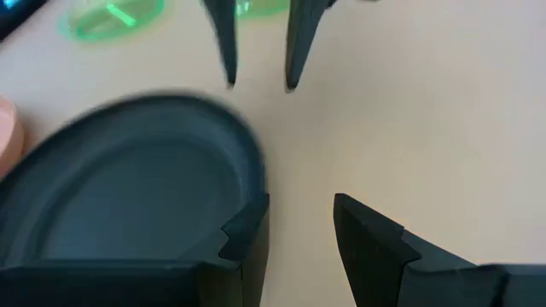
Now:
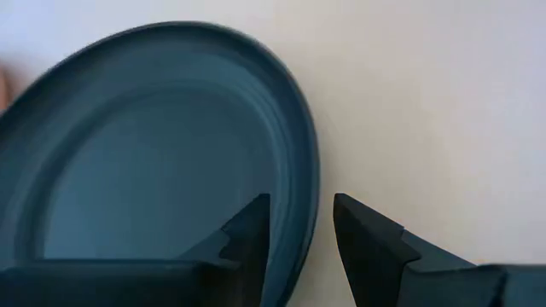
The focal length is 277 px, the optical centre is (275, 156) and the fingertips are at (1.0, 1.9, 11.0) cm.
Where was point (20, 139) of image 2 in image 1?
[38, 172]
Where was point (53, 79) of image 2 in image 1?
[70, 130]
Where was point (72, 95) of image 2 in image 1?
[86, 140]
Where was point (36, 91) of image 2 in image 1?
[54, 138]
